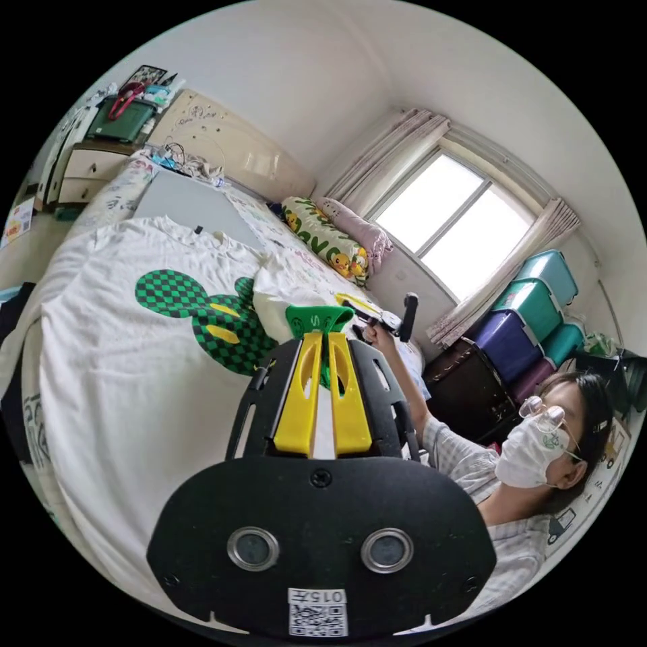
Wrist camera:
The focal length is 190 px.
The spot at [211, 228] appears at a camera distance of 685 mm.
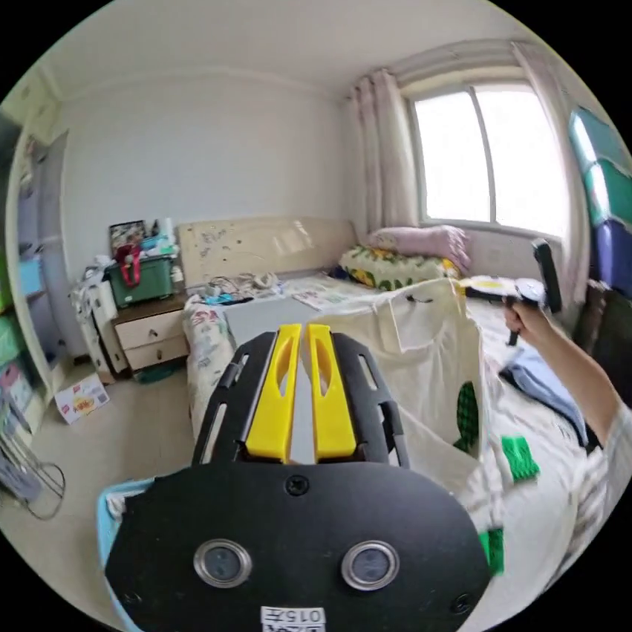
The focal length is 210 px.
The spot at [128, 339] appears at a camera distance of 1496 mm.
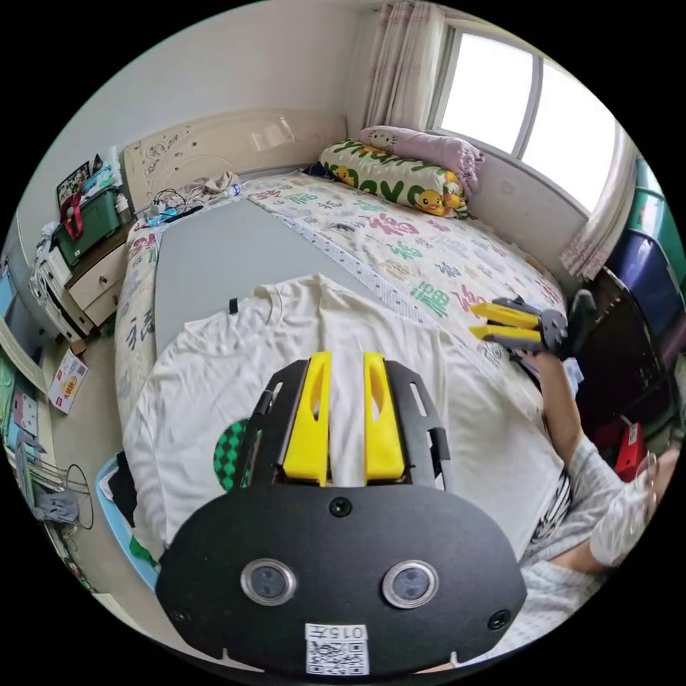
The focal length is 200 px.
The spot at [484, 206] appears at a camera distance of 1516 mm.
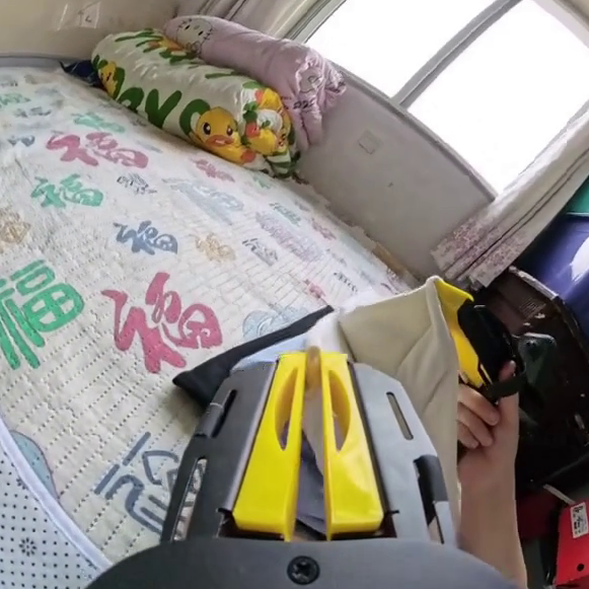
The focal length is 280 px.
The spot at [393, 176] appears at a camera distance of 1811 mm.
